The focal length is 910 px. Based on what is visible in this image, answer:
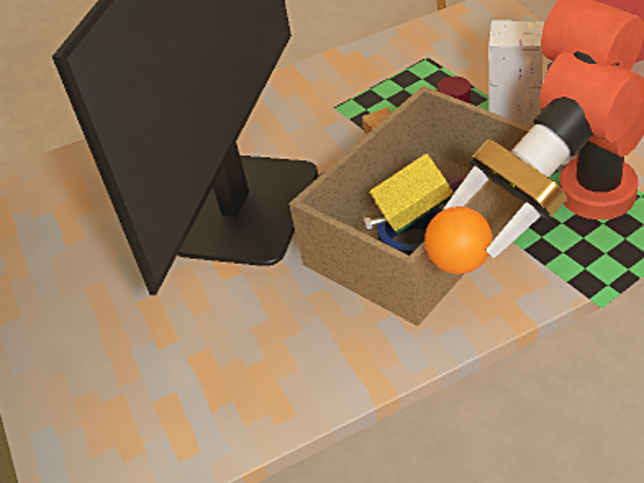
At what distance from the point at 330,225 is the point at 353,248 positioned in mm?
42

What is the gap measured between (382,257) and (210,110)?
0.302 meters

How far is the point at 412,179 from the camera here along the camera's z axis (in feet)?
3.978

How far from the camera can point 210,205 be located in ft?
4.562

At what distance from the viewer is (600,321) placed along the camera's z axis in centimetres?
199.9

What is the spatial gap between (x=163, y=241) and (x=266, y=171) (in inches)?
13.53

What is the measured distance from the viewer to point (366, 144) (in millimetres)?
1274

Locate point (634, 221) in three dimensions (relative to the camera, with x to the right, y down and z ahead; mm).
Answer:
(444, -28, 1259)

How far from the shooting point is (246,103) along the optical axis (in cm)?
132.6

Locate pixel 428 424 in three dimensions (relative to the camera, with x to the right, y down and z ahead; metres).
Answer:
(0.220, 0.378, 1.884)

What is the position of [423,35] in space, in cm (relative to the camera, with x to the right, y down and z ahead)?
(18.6, -37.9, 165.3)

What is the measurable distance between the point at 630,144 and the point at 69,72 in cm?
71.7

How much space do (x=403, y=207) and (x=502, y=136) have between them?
0.670 feet

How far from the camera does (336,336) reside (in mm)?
1195

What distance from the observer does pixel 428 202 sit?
3.946 ft

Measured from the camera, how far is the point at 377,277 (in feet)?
3.856

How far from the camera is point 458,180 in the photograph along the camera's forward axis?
1336 millimetres
